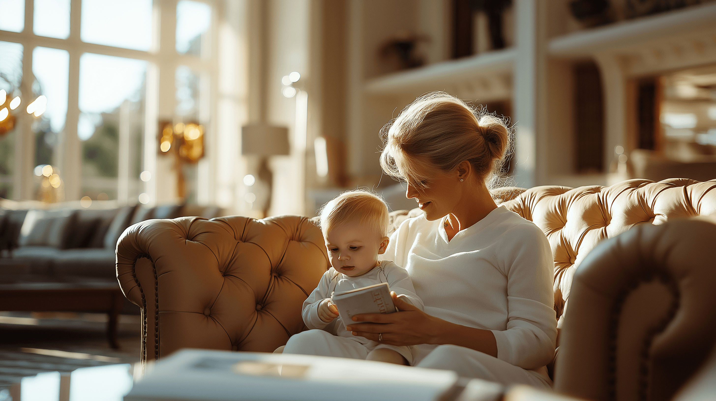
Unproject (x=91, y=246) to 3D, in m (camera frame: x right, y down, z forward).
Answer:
(-2.40, 0.42, 5.25)

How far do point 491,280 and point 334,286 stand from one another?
1.49 feet

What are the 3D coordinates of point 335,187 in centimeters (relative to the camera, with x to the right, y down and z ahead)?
(-26, -15, 677)

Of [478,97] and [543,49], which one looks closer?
[543,49]

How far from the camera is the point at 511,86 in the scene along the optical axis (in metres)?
6.05

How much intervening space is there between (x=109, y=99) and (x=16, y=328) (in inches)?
130

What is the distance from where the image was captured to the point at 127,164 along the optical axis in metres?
7.10

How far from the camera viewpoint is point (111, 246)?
16.2 feet

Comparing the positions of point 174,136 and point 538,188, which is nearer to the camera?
point 538,188

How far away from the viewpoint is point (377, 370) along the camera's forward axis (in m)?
0.92

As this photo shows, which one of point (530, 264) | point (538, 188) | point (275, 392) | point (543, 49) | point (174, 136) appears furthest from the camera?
point (174, 136)

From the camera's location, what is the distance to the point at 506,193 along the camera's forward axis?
1932 mm

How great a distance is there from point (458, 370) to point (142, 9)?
707 cm

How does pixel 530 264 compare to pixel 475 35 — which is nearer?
pixel 530 264

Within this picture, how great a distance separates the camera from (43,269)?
4.96m

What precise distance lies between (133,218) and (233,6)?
3.51 meters

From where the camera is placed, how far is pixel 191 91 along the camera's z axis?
7398 millimetres

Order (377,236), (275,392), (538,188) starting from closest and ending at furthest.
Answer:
(275,392) → (377,236) → (538,188)

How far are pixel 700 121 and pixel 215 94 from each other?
5416mm

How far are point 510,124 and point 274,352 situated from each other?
454cm

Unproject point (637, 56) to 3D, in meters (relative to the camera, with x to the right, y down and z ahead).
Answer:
(2.40, -1.24, 5.00)

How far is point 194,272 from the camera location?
5.43ft

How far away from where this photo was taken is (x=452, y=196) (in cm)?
153
